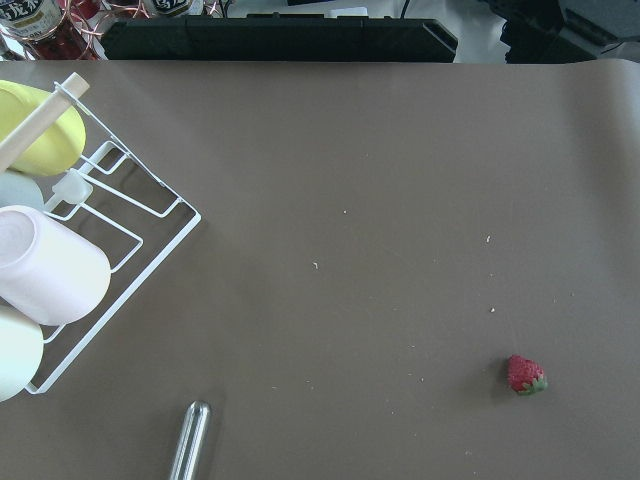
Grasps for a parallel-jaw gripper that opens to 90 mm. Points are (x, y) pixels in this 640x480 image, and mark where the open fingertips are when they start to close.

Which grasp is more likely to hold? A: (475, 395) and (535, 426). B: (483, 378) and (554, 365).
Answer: B

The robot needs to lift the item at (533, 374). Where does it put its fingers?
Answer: [[519, 345], [520, 405]]

